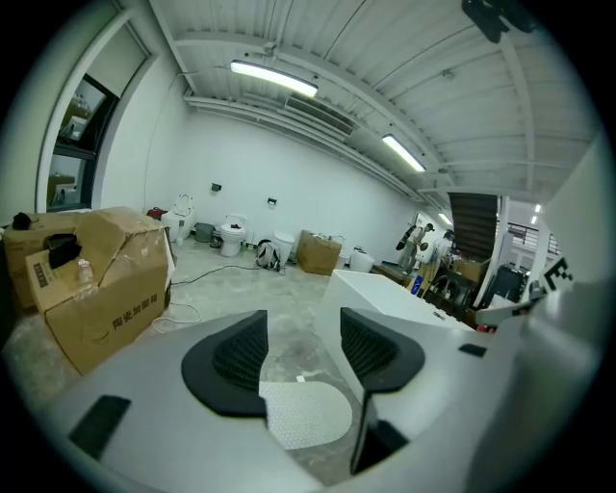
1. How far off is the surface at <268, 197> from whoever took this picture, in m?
About 2.837 metres.
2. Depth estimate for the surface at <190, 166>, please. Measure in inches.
About 86.0 inches.
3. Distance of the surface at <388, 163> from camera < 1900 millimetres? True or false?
False.
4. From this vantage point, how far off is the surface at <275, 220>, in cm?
About 299.3 centimetres.
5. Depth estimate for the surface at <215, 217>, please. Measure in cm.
About 259.2 centimetres.
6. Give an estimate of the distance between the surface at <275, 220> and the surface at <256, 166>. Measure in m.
About 1.160 metres.
